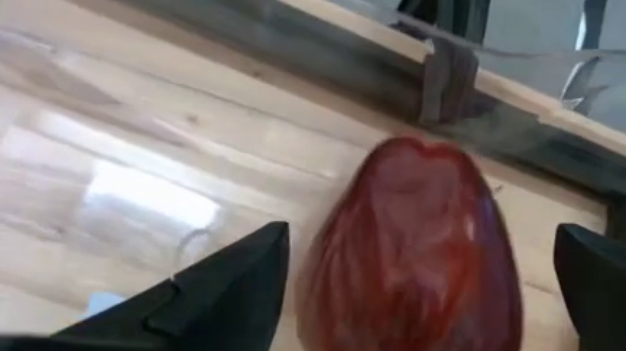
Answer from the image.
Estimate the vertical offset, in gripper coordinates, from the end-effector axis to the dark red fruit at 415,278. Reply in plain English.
The gripper should go 2.2 cm down.
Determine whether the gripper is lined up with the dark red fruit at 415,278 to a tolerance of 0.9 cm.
nope
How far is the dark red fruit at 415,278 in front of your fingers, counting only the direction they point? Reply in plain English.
Something like 1.8 cm.
